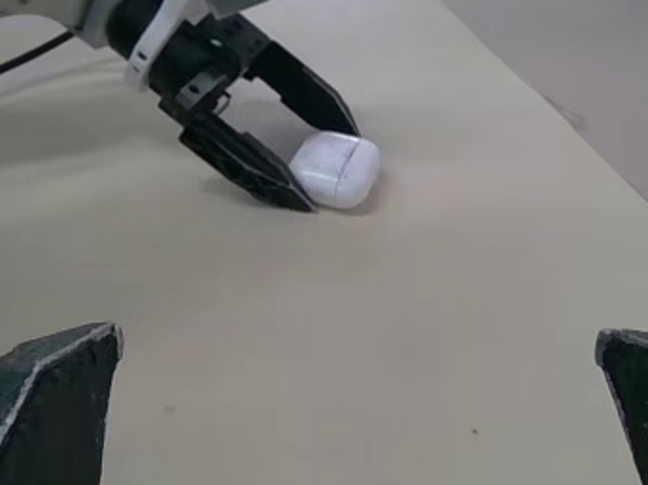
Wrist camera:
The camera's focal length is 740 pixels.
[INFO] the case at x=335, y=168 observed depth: 0.38 meters.
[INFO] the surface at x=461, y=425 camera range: 0.27 meters.
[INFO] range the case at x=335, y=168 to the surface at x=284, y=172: 0.03 meters.
